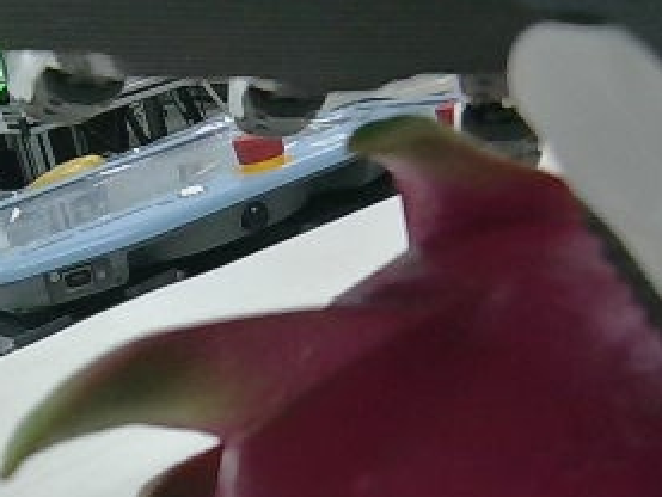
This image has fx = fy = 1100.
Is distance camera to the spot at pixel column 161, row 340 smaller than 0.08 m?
no

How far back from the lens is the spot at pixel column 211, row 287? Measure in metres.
about 0.508 m

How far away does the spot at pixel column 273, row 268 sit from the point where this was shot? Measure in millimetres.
about 518 mm

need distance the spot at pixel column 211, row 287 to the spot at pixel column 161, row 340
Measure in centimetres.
about 38.2 cm

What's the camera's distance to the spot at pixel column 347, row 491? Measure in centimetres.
about 11.2 cm

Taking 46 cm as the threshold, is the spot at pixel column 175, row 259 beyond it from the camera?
yes

